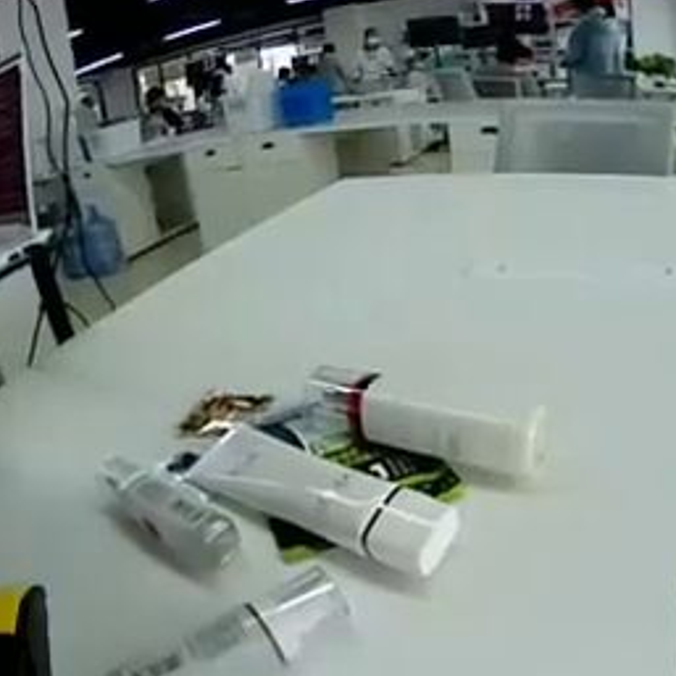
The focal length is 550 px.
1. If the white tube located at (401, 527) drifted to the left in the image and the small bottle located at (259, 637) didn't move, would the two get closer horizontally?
yes
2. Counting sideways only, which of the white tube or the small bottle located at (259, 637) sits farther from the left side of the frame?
the white tube
